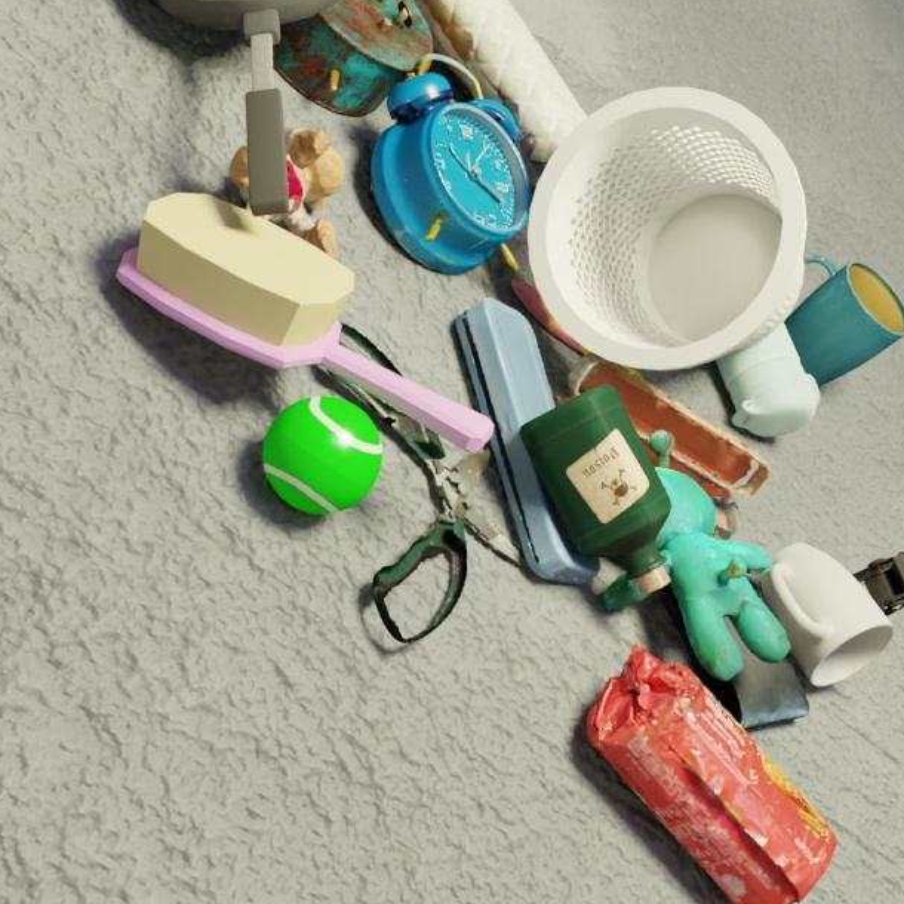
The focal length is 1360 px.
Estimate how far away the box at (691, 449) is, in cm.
100.0
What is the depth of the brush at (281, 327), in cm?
75.7
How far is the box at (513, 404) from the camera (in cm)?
91.5
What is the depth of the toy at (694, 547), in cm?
91.2
